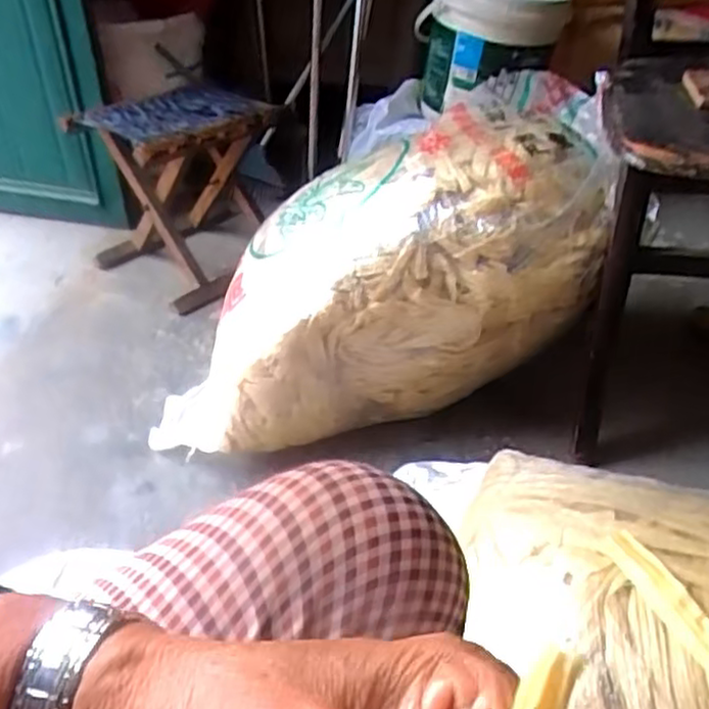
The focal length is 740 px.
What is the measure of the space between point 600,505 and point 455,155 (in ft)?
1.529

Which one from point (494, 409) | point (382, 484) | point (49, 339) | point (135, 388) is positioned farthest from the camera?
point (49, 339)

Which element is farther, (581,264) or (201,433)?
(201,433)

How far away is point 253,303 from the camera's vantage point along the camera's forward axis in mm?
1010

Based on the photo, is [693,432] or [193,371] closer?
[693,432]

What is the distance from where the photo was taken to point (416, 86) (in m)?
1.683

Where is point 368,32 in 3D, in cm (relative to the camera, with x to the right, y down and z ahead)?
(3.3, -77.9, 179.1)

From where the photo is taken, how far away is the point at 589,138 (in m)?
0.916

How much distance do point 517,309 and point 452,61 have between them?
0.864 metres

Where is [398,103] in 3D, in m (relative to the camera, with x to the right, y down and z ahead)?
(0.103, -0.584, 1.725)

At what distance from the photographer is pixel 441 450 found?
3.259ft

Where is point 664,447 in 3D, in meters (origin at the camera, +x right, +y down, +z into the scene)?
(0.424, 0.128, 1.014)

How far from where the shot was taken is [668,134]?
2.435 ft

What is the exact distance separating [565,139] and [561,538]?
0.518 metres

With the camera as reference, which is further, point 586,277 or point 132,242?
point 132,242

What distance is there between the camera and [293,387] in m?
0.914

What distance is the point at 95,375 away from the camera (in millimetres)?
1141

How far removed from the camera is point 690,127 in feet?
2.537

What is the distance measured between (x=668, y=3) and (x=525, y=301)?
4.897 ft

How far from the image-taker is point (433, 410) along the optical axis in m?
0.979

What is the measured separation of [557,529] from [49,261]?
4.229 feet

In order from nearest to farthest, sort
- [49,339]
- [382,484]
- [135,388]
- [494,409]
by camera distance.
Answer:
[382,484], [494,409], [135,388], [49,339]

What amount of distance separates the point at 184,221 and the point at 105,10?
674 mm
